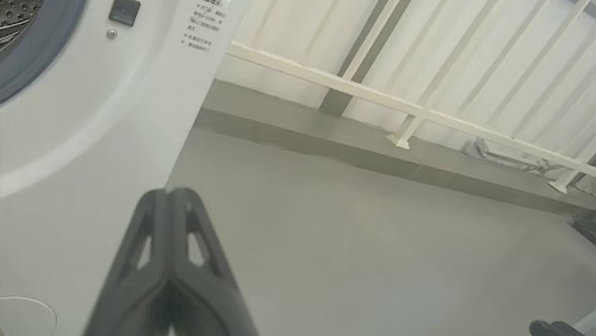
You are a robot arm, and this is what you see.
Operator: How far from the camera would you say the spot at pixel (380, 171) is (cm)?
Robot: 188.0 cm
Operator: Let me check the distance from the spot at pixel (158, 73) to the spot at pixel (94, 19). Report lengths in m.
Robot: 0.072 m
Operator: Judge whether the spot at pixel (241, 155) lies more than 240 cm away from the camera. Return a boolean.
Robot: false
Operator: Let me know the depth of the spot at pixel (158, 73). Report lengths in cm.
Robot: 42.2 cm
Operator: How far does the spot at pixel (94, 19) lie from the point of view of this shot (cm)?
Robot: 38.3 cm
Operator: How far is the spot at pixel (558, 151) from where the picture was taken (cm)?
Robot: 234.6 cm
